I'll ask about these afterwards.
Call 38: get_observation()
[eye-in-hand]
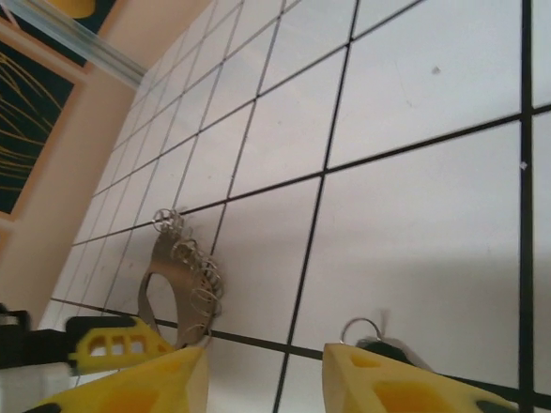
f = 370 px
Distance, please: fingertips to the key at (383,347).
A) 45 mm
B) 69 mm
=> B
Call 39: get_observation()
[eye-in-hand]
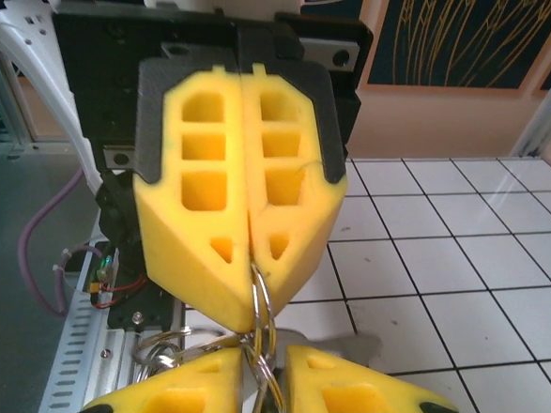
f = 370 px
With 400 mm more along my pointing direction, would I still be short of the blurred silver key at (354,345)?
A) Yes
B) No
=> B
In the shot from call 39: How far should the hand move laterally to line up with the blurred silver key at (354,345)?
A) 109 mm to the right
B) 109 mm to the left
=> A
